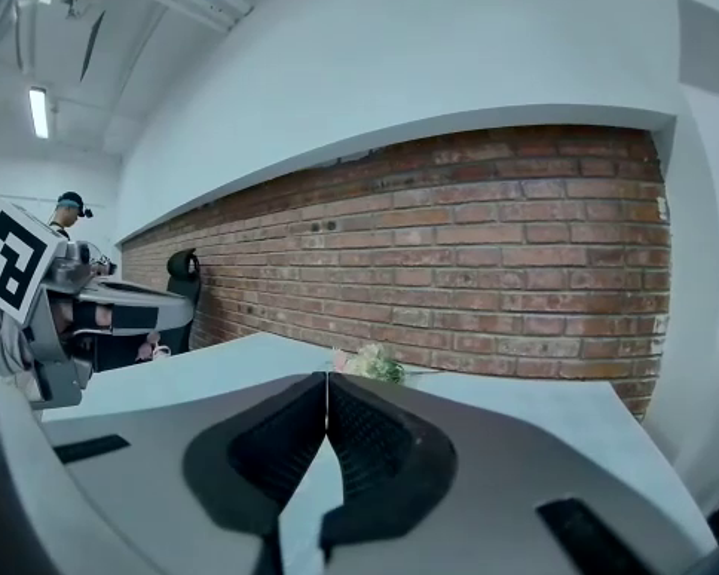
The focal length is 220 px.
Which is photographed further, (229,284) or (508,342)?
(229,284)

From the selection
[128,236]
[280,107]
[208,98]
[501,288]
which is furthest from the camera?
[128,236]

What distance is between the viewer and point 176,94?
116.9cm

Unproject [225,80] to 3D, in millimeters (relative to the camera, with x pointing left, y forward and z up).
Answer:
(733, 813, 1156)

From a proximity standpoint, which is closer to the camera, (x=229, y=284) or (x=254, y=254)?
(x=254, y=254)

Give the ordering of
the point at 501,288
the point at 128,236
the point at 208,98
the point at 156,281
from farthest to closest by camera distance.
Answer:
the point at 128,236 → the point at 156,281 → the point at 208,98 → the point at 501,288

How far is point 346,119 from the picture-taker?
0.542 m

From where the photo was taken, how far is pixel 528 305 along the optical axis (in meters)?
0.522

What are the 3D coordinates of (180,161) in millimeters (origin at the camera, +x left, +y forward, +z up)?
(1154, 1045, 806)

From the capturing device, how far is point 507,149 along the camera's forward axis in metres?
0.495

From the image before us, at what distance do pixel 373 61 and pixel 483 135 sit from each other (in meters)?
0.394

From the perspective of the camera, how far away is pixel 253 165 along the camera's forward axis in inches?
28.53

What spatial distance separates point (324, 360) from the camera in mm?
692

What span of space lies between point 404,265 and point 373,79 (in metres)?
0.559

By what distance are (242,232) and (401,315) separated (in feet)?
2.691

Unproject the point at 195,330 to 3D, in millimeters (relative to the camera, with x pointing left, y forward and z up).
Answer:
(1076, 1259, -312)

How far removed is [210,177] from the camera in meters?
0.873

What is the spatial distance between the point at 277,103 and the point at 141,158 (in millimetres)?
2491

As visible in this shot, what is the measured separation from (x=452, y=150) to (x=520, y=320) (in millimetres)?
498

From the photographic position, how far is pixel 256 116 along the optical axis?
707 mm

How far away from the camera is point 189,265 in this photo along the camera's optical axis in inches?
38.84

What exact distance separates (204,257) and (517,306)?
58.65 inches
